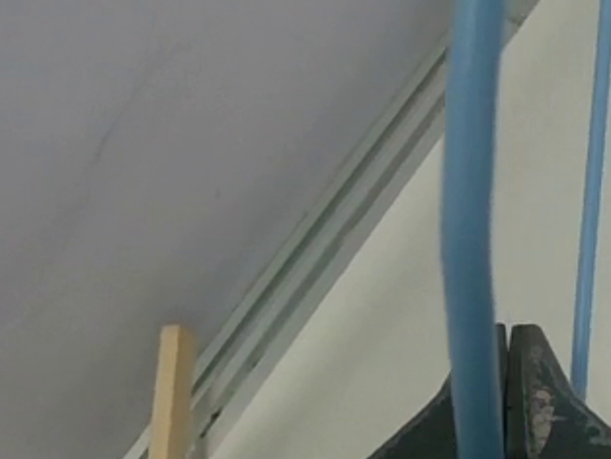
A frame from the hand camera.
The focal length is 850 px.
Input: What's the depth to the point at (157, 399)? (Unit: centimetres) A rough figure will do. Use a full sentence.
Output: The range from the camera to the point at (157, 399) is 54 centimetres.
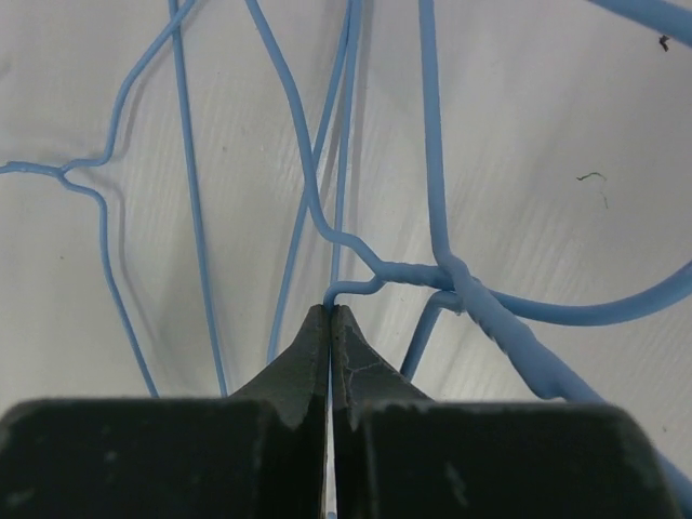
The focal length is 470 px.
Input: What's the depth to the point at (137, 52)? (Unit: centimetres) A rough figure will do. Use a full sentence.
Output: The range from the camera to the point at (137, 52) is 23 centimetres.
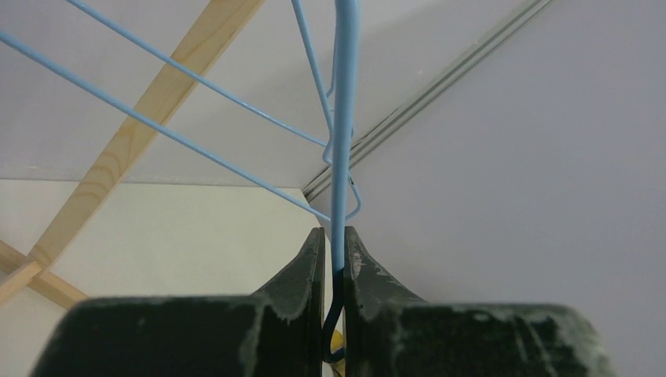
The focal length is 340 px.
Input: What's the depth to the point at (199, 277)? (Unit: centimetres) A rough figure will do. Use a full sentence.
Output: The range from the camera to the point at (199, 277) is 54 centimetres.
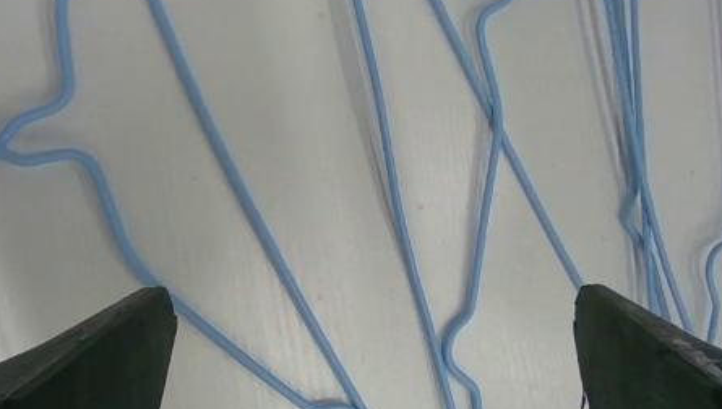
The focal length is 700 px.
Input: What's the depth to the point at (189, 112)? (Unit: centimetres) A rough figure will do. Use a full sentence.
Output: The range from the camera to the point at (189, 112) is 25 centimetres.
